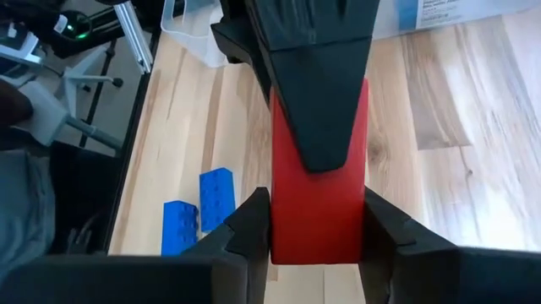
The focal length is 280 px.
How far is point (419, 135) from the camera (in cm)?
24.8
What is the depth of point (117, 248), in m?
0.340
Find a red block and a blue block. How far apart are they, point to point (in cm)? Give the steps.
Red block: pixel (318, 199), depth ≈ 8.4 cm
Blue block: pixel (216, 192), depth ≈ 28.5 cm
Offset across the image ≈ 7.9 cm
Depth offset = 28.5 - 8.4 = 20.1 cm
Total distance = √(offset across the image² + depth offset²) = √(7.9² + 20.1²) = 21.6 cm
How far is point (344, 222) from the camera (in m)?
0.084
